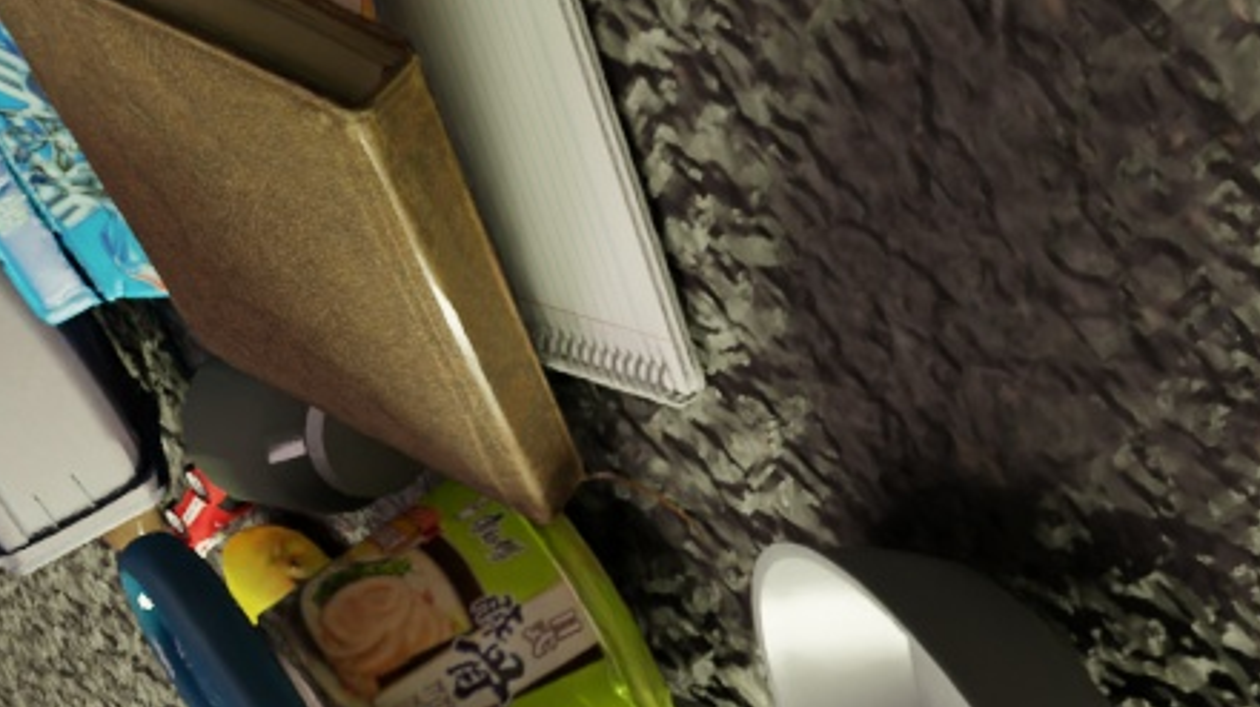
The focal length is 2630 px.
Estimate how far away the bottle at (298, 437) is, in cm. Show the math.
Edges: (190, 374), (415, 486)
Real size ≈ 8.8 cm
Size in pixels = √((415 - 190)² + (486 - 374)²) = 251 px
Distance = focal length · real size / size in pixels = 2630 · 8.8 / 251 = 92.2 cm
